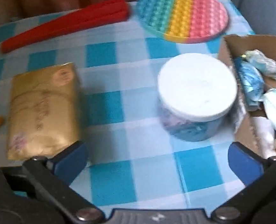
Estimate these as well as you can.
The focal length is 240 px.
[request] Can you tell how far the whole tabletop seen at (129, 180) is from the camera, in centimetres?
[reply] 29.2 cm.
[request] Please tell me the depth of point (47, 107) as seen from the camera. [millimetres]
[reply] Roughly 276 mm from the viewpoint.
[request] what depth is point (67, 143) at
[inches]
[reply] The depth is 10.0 in.
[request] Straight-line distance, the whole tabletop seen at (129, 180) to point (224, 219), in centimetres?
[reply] Around 24.3 cm, point to point.
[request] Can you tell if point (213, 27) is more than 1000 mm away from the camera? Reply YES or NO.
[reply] NO.
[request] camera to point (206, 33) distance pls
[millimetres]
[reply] It's roughly 421 mm from the lens.
